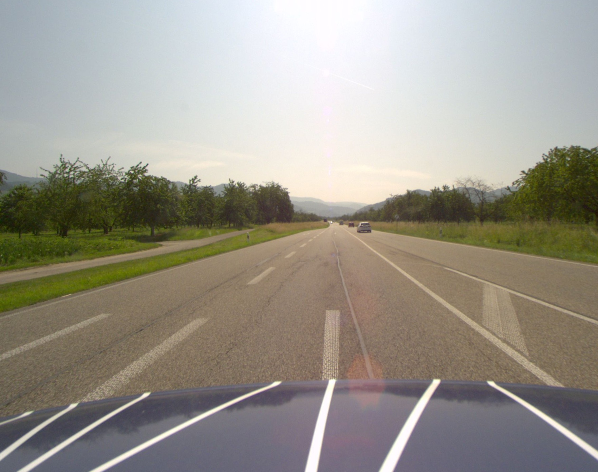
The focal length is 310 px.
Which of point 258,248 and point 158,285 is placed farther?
point 258,248

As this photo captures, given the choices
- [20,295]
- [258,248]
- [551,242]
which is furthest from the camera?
[258,248]

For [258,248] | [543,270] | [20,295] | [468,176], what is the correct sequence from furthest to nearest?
1. [468,176]
2. [258,248]
3. [20,295]
4. [543,270]

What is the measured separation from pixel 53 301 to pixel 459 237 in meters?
24.2

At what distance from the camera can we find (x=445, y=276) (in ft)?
27.7

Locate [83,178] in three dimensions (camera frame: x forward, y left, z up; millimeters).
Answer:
(34779, 22135, 6031)

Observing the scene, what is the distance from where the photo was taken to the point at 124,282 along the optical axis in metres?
9.74

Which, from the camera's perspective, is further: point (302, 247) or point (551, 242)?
point (302, 247)

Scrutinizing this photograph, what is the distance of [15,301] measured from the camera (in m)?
8.34

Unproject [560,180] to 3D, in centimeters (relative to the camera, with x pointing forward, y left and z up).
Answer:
(1852, -1739, 369)

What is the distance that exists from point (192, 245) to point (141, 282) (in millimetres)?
20027

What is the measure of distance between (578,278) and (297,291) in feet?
24.2

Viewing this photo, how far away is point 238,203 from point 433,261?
46.0 m

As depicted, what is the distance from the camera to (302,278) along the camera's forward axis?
9462mm

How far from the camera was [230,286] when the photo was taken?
8.63 metres

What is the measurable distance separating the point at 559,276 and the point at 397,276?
4277 millimetres

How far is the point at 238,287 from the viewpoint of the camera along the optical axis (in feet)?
28.0

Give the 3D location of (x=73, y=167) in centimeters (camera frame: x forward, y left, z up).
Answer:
(3581, 2376, 744)

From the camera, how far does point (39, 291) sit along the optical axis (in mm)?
9822

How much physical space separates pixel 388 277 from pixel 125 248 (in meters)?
22.4

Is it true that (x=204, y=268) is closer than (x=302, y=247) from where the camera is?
Yes

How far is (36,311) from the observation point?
7.03 metres

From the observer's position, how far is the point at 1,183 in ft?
151
